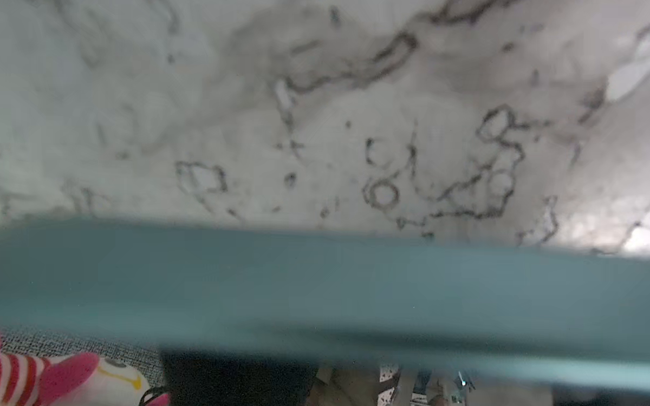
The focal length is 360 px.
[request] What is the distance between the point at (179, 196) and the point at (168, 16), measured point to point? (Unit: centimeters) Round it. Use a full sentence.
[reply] distance from the point at (179, 196) to the point at (168, 16) is roughly 3 centimeters
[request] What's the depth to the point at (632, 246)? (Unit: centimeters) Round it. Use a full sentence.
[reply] Seen from the camera, the point at (632, 246) lies at a depth of 6 centimeters.
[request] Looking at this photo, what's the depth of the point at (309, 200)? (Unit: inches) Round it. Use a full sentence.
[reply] The depth of the point at (309, 200) is 3 inches.
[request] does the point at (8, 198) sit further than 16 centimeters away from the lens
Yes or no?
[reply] No.
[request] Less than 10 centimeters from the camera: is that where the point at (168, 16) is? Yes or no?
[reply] Yes.
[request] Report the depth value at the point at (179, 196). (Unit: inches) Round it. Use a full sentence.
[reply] The point at (179, 196) appears at a camera distance of 3 inches.
